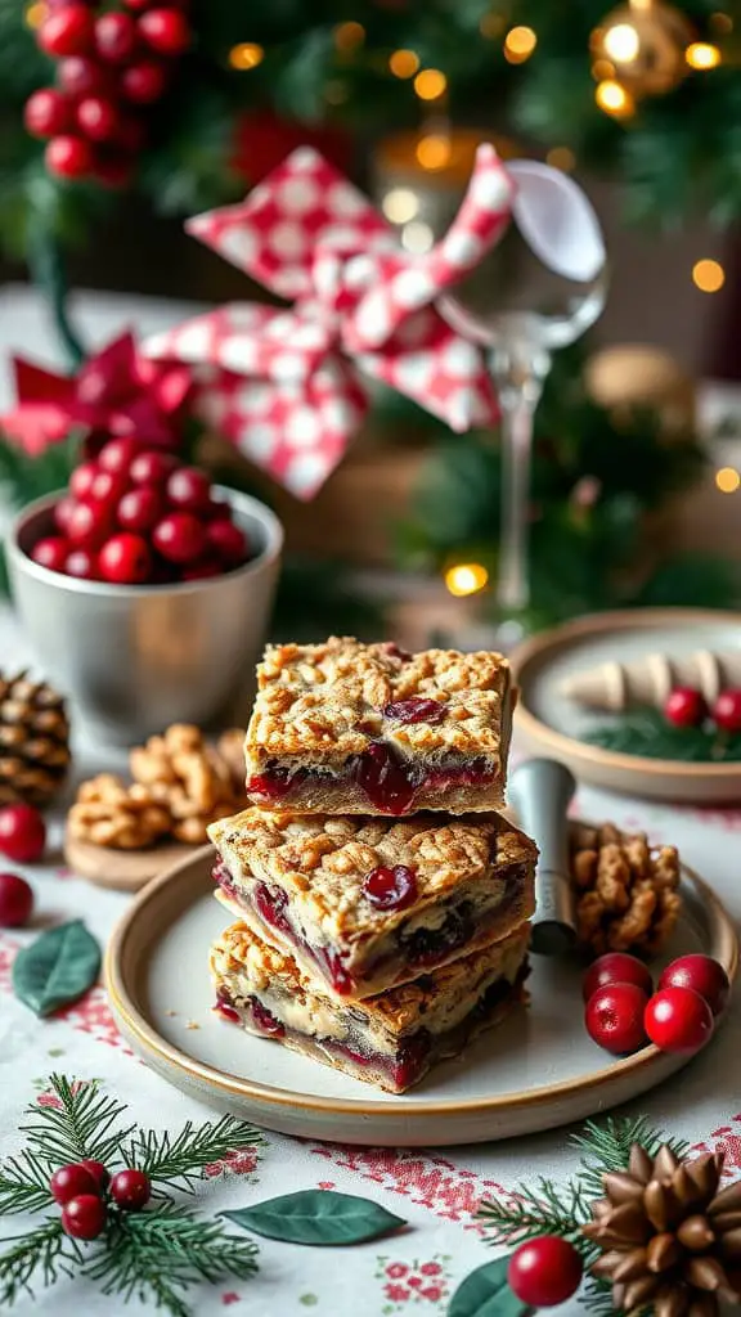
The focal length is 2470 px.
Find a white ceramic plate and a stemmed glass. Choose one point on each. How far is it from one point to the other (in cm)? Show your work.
White ceramic plate: at (342, 1105), depth ~ 70.4 cm
Stemmed glass: at (528, 335), depth ~ 96.0 cm
Gap in the image plane ~ 26.2 cm
Depth gap = 96.0 - 70.4 = 25.6 cm
Straight-line distance = sqrt(gap in the image plane**2 + depth gap**2) = sqrt(26.2**2 + 25.6**2) = 36.6 cm
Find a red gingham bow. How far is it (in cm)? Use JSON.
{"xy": [333, 318], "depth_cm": 99.0}
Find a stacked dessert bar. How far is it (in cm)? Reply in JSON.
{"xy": [375, 861], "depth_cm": 72.5}
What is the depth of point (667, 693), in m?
0.928
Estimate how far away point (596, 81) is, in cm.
97.4
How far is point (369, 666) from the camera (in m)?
0.771
